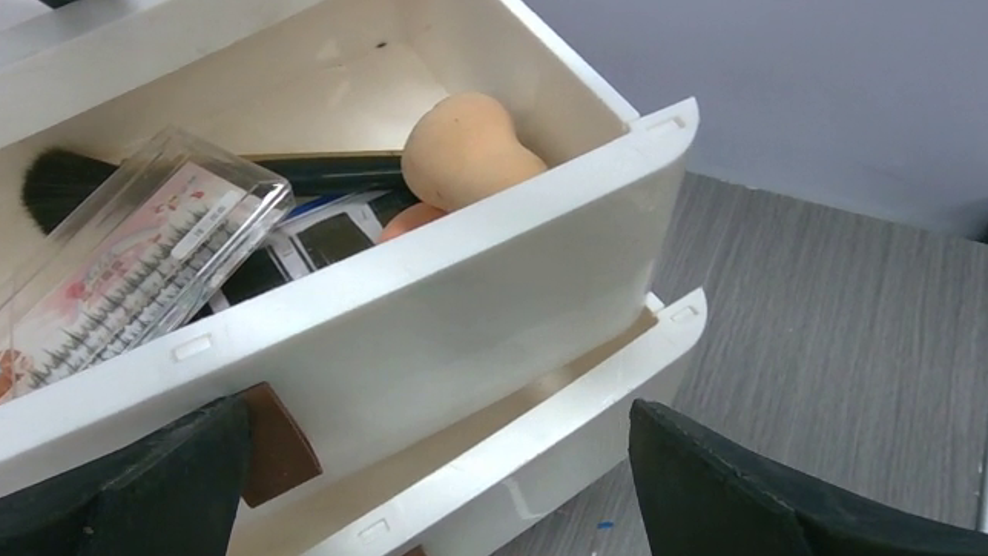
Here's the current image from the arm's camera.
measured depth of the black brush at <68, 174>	24.6cm
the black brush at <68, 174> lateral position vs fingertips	Left 14.0cm
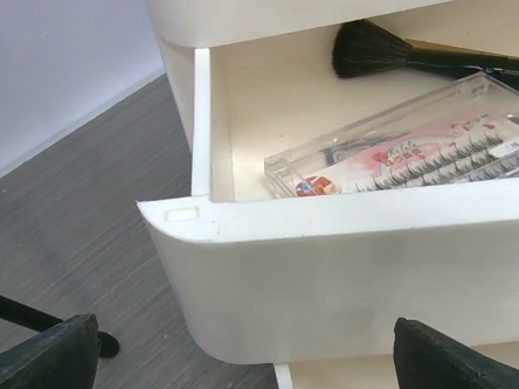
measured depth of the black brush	23.1cm
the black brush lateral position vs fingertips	Right 5.7cm
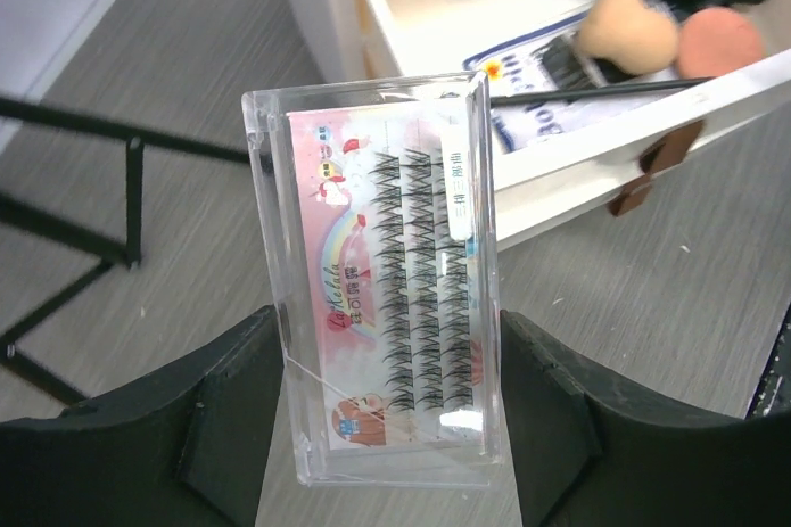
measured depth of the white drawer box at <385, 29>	22.5cm
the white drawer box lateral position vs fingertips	Left 0.3cm
